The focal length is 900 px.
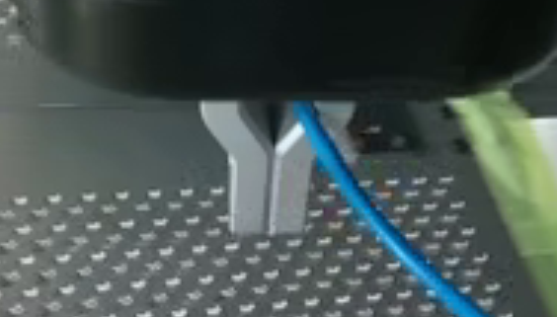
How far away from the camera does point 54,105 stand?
55.6 cm

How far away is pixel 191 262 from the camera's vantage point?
1.702 feet

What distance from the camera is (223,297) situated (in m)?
0.513

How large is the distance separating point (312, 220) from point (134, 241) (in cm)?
11.4

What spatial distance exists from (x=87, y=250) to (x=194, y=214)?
6.9 centimetres

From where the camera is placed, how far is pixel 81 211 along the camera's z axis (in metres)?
0.518

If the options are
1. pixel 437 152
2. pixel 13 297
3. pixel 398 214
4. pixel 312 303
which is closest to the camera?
pixel 13 297

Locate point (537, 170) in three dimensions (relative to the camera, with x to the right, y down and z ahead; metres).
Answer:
(0.177, 0.008, 0.636)

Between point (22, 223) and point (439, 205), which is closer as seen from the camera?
point (22, 223)

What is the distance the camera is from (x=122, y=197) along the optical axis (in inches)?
20.95

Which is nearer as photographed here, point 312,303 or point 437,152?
point 312,303

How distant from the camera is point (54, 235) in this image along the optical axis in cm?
50.4

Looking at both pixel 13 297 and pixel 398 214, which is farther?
pixel 398 214

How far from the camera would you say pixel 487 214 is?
60.0cm

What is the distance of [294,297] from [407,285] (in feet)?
0.240

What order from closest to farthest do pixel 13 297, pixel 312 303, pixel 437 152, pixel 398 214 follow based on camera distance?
pixel 13 297 < pixel 312 303 < pixel 398 214 < pixel 437 152

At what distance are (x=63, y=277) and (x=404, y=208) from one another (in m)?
0.222

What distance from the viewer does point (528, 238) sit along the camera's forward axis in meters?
0.600

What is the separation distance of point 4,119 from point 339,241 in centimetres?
21.8

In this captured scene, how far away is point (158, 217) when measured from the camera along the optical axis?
53.0 cm

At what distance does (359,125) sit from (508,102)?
126 mm

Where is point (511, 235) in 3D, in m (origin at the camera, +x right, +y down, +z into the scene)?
(0.149, 0.050, 0.596)

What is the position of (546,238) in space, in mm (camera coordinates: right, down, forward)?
(174, 52, 604)
